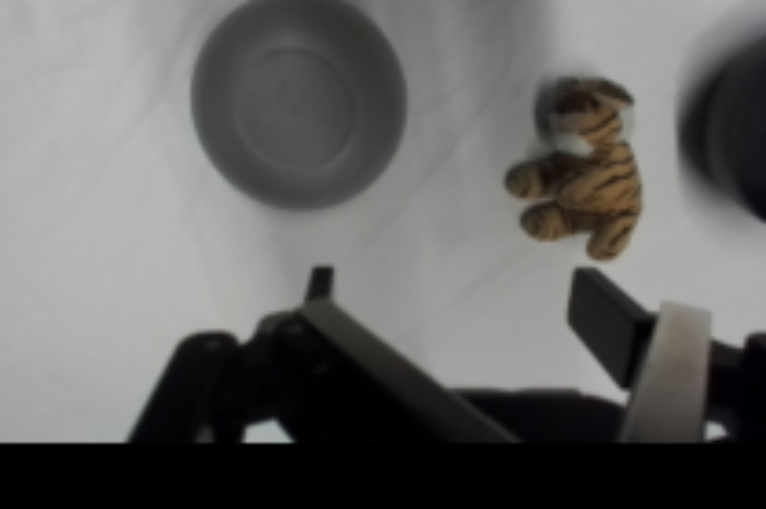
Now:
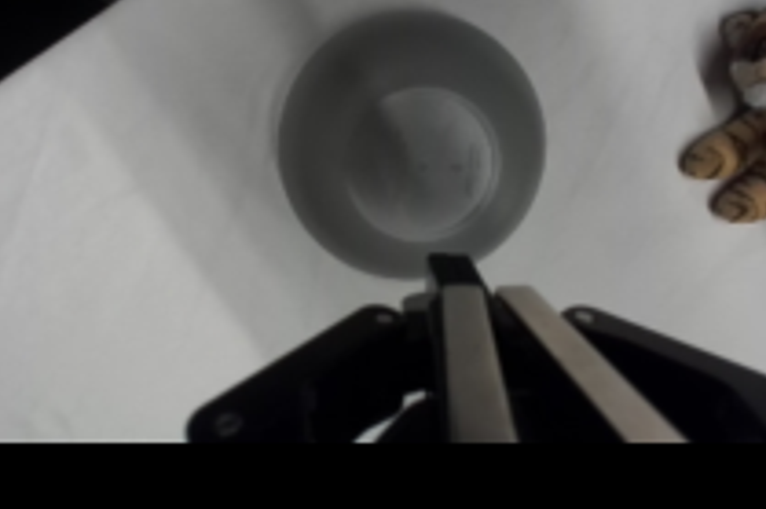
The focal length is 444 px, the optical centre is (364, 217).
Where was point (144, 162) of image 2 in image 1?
[80, 50]
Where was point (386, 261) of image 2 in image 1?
[253, 183]
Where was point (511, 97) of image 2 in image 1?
[381, 85]
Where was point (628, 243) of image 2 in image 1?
[455, 233]
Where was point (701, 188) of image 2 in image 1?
[517, 205]
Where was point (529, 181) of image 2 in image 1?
[380, 154]
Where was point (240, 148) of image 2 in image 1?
[165, 63]
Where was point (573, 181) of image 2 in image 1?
[425, 171]
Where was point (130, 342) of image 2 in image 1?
[24, 201]
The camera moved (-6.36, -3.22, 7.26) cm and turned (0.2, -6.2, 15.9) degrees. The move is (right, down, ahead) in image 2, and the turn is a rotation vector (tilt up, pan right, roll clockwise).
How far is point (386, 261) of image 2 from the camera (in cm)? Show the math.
Same point in image 1: (253, 183)
Lens distortion: small
Corrected for the turn = (253, 183) rotated by (-0.2, 6.2, -15.9) degrees = (298, 210)
Disparity in x = 298 − 386 = -88 px
Pixels from centre = 298 − 364 = -66 px
Depth = (focal length × move right − pixels from centre × move ahead) / disparity = (444 × (-6.36) − (-66) × 7.26) / (-88) = (-2823.84 − (-479.16)) / (-88) = -2344.68 / (-88) = 26.6 cm
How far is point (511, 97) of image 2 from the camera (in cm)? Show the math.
Same point in image 1: (381, 85)
Lens distortion: small
Corrected for the turn = (381, 85) rotated by (-0.2, 6.2, -15.9) degrees = (392, 80)
Disparity in x = 392 − 511 = -119 px
Pixels from centre = 392 − 364 = 28 px
Depth = (focal length × move right − pixels from centre × move ahead) / disparity = (444 × (-6.36) − 28 × 7.26) / (-119) = (-2823.84 − 203.28) / (-119) = -3027.12 / (-119) = 25.4 cm
